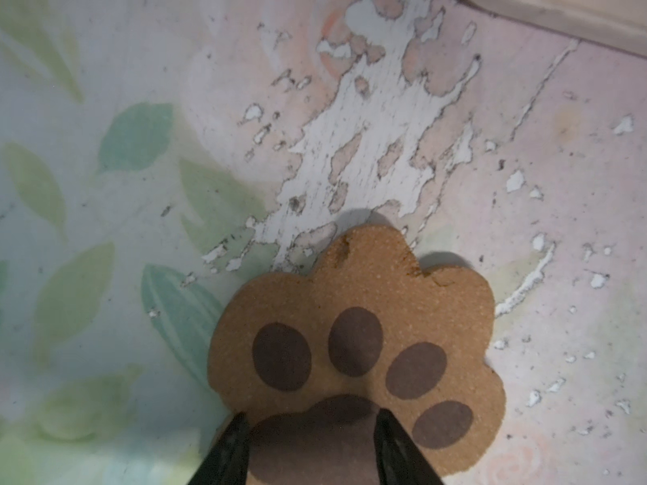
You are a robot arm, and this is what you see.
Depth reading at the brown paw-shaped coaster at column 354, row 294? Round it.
The brown paw-shaped coaster at column 354, row 294 sits about 4 inches away.
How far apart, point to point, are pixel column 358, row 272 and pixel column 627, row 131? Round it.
5 inches or so.
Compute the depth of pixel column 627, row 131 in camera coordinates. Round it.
Depth: 4 inches.
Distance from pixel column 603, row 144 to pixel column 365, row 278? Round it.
It comes to 4 inches.
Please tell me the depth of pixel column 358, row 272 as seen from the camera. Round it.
4 inches or so.
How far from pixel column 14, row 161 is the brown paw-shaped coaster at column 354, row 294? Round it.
Approximately 4 inches.
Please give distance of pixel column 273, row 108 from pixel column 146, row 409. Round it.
Best guess: 4 inches.
